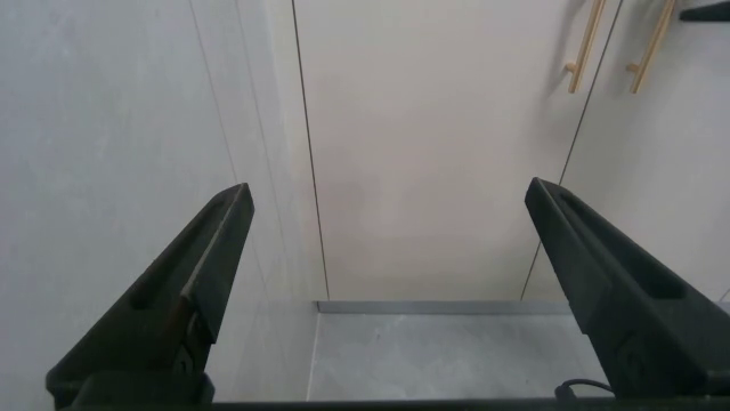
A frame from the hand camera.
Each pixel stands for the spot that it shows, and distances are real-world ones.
Determine the distance from the spot at pixel (326,37) to the spot at pixel (83,225). No need to be exact. Answer: roughly 0.38 m
Which is nearest the camera out of the spot at pixel (326,37) and the spot at pixel (475,177)? Answer: the spot at pixel (326,37)
Less than 0.2 m between the lens and the spot at pixel (261,127)? Answer: no
What's the distance to the spot at pixel (31,193) from the camera position? No need to be exact. Answer: roughly 0.13 m
I'm checking: the spot at pixel (449,40) further than 1 m from the camera? Answer: no
What's the camera depth reading for the spot at pixel (83,225)? No need to be exact. Answer: roughly 0.16 m
